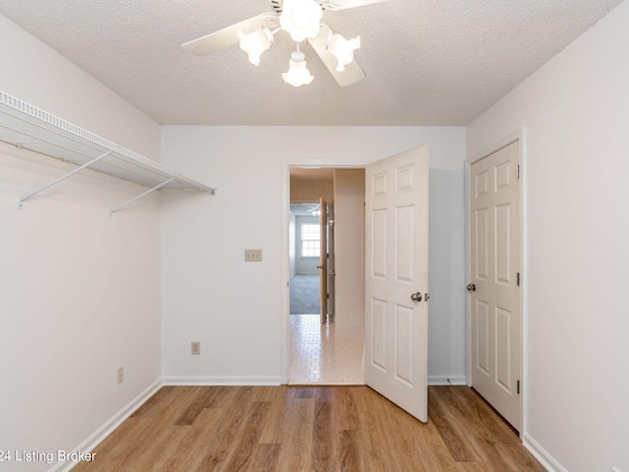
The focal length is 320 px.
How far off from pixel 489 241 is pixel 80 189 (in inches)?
112

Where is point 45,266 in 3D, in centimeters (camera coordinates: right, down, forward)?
(-143, 16, 178)

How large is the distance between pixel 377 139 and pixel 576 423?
241 centimetres

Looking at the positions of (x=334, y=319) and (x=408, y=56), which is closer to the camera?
(x=408, y=56)

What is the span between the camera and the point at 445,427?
2.18 meters

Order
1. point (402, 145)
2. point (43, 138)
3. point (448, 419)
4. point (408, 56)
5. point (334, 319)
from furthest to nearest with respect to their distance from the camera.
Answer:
point (334, 319) → point (402, 145) → point (448, 419) → point (408, 56) → point (43, 138)

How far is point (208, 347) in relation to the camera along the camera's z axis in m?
2.96

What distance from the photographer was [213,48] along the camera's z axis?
1341 millimetres

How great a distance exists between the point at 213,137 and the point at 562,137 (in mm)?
2643

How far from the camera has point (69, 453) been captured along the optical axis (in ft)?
6.27

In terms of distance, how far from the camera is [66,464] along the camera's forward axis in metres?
1.88

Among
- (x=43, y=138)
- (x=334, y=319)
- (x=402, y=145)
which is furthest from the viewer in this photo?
(x=334, y=319)

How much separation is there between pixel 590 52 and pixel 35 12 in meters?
2.64

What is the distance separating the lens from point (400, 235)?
250cm

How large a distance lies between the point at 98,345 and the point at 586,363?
2.85 metres

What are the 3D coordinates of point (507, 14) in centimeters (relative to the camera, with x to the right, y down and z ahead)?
(89, -102, 144)

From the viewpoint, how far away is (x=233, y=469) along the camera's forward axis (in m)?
1.85

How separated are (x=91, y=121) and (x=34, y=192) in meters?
0.71

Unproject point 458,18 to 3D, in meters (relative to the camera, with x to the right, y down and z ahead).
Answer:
(0.67, -1.01, 1.47)

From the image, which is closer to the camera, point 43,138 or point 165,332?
point 43,138

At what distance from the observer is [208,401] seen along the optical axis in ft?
8.63

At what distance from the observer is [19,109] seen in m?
1.06
